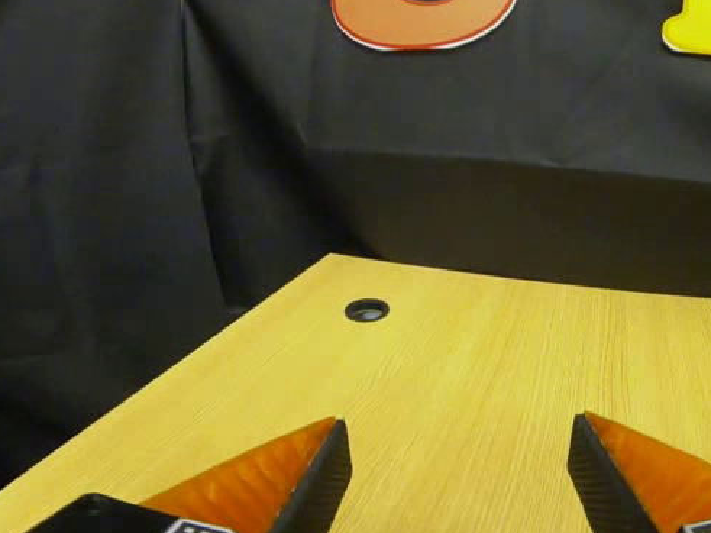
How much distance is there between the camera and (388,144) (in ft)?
1.851

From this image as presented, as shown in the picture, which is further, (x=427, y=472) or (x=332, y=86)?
(x=332, y=86)

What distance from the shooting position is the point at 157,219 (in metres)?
0.666

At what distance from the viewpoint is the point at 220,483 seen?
110mm

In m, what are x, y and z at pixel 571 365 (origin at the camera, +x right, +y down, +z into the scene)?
(0.193, 0.107, 0.382)

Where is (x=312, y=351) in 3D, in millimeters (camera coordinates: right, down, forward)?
(-45, 94, 451)

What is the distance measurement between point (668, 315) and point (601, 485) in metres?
0.429

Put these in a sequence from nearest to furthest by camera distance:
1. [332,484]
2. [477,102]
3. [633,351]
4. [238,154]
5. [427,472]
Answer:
[332,484] → [427,472] → [633,351] → [477,102] → [238,154]

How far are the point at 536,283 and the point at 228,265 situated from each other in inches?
19.52

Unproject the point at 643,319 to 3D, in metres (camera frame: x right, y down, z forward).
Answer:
(0.307, 0.070, 0.428)

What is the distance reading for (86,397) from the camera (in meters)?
0.647

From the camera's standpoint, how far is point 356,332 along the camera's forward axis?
0.477 meters

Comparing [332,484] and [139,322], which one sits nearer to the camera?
[332,484]

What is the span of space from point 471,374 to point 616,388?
13.0cm

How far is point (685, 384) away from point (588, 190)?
0.270 meters

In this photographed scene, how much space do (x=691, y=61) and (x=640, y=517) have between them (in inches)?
20.64

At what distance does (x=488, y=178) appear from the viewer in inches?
20.51

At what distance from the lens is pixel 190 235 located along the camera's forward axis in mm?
705

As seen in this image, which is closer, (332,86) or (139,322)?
(332,86)

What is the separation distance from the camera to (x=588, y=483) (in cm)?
11.2

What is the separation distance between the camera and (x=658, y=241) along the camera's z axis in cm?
45.7

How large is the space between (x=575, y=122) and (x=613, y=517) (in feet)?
1.580

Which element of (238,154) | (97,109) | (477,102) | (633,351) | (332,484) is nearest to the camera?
(332,484)
